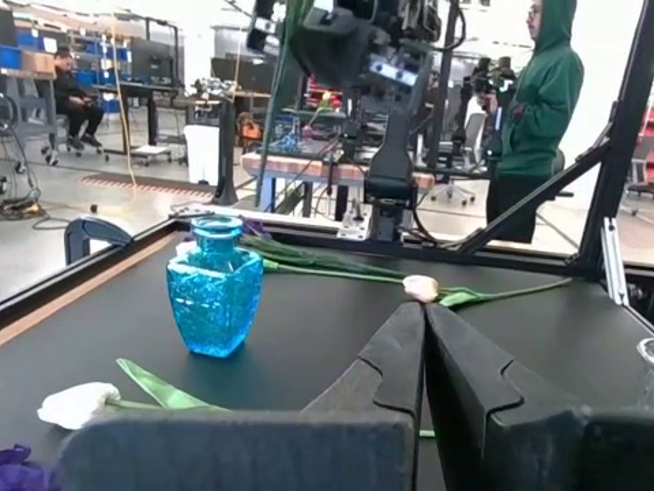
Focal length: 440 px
**If I poke the right side of the white tulip @ (70, 408), as seen in the image, does it move closer to the blue vase @ (214, 273)?**
no

**Would pushing the white tulip @ (70, 408) toward the gripper mean moving it leftward in the camera's view?**
no

**To line up the gripper with the leaf @ (169, 396), which way, right or left, should the gripper be moved in the camera's view?**
left

**Would the leaf @ (169, 396) be cut away before the middle if you cropped the photo bit by bit from its right side?**
no

**If pixel rows were numbered from the bottom of the photo upward, which of the white tulip @ (70, 408) or the blue vase @ (214, 273) would sit on a lower-numbered row?**
the white tulip

**Which is safer from a crop that removes the top part of the photo, the blue vase @ (214, 273) or the white tulip @ (70, 408)?**
the white tulip

